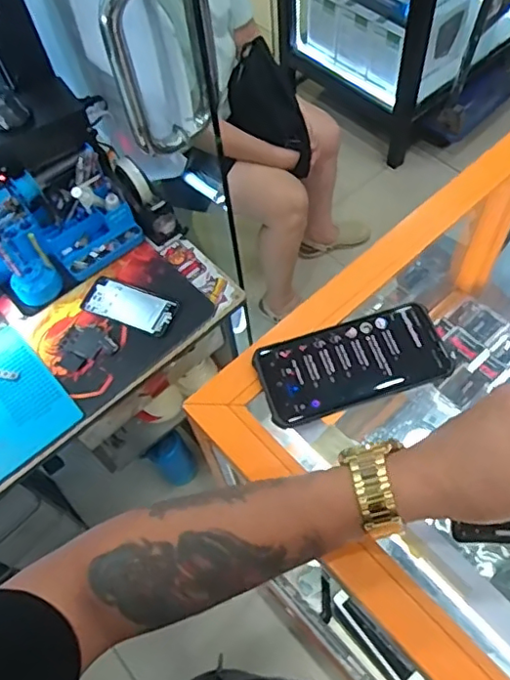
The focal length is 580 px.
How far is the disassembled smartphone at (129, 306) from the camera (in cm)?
98.4
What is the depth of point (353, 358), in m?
0.459
